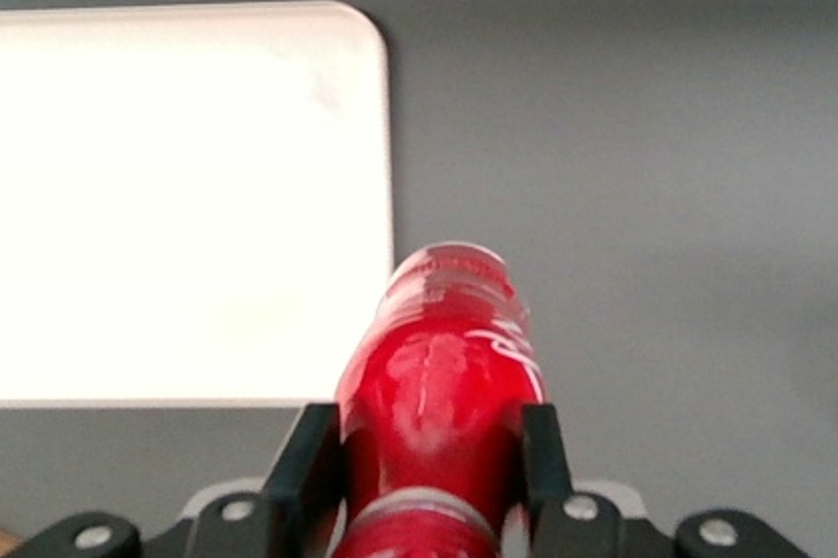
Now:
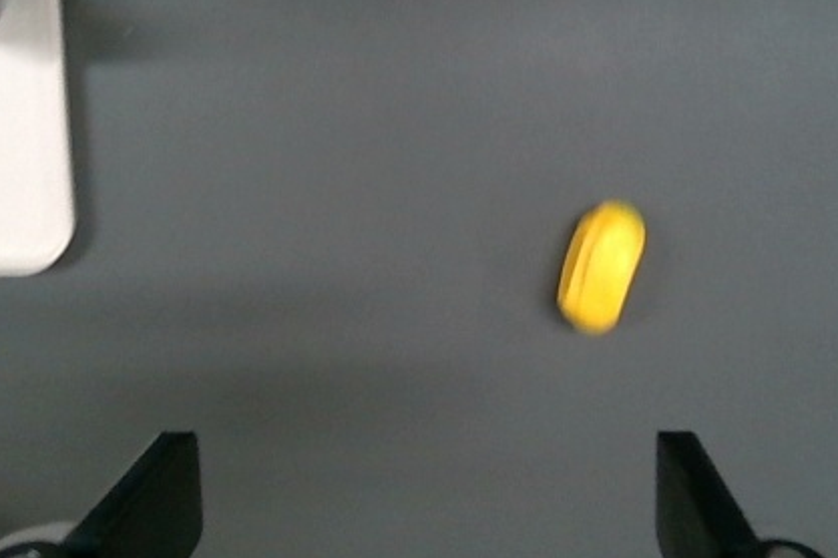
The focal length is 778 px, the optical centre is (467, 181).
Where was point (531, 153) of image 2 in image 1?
out of view
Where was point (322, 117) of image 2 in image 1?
[639, 248]
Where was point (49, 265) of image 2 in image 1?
hidden
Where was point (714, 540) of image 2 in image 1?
on the gripper
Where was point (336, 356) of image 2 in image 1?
[646, 480]
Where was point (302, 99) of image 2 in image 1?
[620, 231]
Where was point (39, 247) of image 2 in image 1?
hidden
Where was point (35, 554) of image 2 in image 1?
on the gripper
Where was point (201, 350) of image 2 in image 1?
hidden
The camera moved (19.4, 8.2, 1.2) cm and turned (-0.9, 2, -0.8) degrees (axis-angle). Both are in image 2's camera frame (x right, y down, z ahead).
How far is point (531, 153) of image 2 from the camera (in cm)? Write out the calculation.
Same point in image 1: out of view, so can't triangulate
Depth: about 52.3 cm
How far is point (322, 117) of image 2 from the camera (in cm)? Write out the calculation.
Same point in image 1: (639, 248)
Lens distortion: small
Corrected for the turn = (639, 248) rotated by (0.9, -2, 0.8) degrees = (610, 237)
Disparity in x = 610 - 322 = 288 px
Pixels from centre = 610 - 467 = 143 px
Depth = (focal length * move right - pixels from centre * move ahead) / disparity = (778 * 19.4 - 143 * 1.2) / 288 = (15093.2 - 171.6) / 288 = 14921.6 / 288 = 51.8 cm
